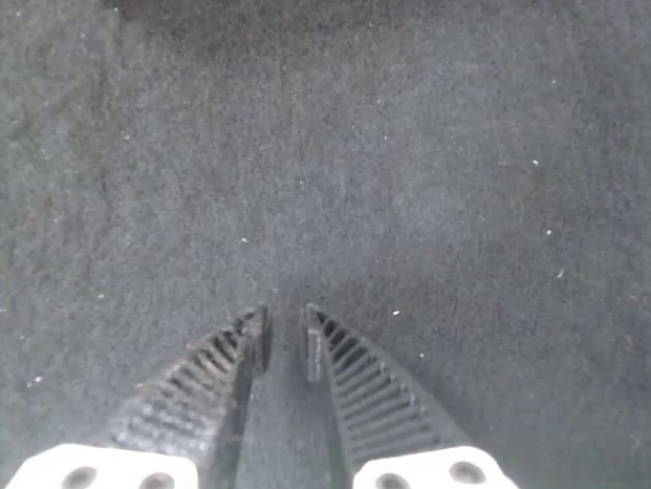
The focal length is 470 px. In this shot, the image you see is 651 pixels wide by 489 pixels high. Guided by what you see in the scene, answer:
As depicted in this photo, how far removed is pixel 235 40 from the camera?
0.153m

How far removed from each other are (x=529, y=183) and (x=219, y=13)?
113 millimetres

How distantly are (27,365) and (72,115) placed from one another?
8.0 cm

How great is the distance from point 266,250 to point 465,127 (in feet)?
0.243

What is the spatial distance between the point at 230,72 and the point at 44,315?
3.80 inches

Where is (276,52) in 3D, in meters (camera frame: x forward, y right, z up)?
(0.153, -0.016, 0.062)

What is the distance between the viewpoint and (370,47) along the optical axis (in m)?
0.153

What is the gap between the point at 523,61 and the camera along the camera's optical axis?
0.499 ft

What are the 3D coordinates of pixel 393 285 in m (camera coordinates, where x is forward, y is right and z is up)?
(0.148, 0.021, -0.013)

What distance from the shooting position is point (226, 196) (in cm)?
15.1

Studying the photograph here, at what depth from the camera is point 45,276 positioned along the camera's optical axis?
14.9 cm

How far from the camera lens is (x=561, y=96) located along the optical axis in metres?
0.151

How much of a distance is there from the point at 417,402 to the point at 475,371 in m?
0.061

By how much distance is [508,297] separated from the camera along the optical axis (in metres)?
0.147

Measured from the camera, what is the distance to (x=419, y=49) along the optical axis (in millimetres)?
153

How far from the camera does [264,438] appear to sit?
0.465 feet

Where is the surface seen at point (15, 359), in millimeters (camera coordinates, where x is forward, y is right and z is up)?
(147, -97, -36)

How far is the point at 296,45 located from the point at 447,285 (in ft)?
0.295
